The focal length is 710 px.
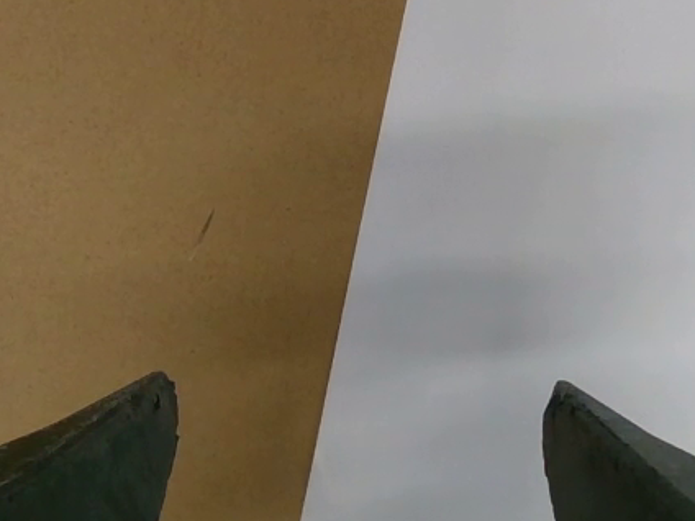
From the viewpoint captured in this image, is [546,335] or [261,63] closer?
[261,63]

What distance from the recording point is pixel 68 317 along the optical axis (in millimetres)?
203

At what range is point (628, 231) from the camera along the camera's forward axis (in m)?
0.23

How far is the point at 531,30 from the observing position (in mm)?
212

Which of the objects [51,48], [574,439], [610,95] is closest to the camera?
[574,439]

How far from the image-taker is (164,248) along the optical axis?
0.20 m

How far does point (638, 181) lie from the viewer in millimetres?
224

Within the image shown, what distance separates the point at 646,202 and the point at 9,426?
20.6 centimetres

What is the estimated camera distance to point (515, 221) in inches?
8.59

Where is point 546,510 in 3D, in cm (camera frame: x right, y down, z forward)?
(6.8, 8.5, 23.3)

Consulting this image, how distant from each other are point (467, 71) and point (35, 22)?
11.9 cm

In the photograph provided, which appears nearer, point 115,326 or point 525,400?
point 115,326

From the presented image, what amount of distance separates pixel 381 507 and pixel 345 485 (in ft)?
0.05

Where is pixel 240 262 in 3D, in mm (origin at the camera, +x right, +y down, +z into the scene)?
(-31, 1, 208)

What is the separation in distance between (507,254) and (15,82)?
14.6 centimetres

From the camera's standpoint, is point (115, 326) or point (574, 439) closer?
point (574, 439)

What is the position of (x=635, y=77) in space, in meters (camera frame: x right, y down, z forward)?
(0.090, -0.057, 0.219)

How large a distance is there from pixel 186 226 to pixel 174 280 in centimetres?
1.6

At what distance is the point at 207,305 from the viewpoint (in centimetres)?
20.8

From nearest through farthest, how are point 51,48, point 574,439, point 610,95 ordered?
point 574,439
point 51,48
point 610,95

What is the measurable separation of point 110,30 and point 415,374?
0.13 meters

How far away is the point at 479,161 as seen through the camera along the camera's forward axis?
21.4 cm

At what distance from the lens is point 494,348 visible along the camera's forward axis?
0.731 ft
